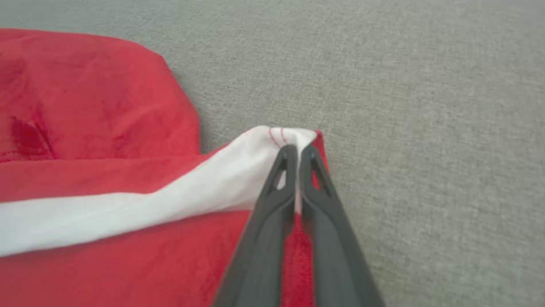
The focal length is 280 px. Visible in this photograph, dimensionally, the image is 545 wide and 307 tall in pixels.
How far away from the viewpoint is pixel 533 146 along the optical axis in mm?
119

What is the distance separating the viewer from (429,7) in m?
0.200

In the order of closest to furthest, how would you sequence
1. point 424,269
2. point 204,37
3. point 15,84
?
point 424,269, point 15,84, point 204,37

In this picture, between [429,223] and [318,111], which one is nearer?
[429,223]

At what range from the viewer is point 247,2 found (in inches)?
9.59

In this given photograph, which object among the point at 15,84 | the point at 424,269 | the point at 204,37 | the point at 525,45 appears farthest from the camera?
the point at 204,37

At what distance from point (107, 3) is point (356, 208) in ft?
1.059

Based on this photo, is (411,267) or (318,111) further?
(318,111)

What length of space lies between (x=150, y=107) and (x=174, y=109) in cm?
1.1

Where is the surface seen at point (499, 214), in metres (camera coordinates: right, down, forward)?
(0.093, 0.026, 0.107)

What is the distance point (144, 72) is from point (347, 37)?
130 mm

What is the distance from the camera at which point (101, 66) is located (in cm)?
14.6

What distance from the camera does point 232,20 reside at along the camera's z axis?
22.5cm

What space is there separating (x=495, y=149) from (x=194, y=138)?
14.3 centimetres

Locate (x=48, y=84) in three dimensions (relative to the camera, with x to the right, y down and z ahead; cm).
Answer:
(-10.0, -3.1, 13.1)

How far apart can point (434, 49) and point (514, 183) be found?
0.097 meters

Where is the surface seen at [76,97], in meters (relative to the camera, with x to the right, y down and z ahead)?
(-0.088, -0.025, 0.132)

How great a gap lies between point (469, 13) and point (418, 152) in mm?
143

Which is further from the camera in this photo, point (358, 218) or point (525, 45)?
point (525, 45)

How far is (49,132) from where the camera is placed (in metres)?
0.125

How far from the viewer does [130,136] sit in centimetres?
13.1

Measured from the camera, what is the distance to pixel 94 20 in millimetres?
272

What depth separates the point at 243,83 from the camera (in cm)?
17.8
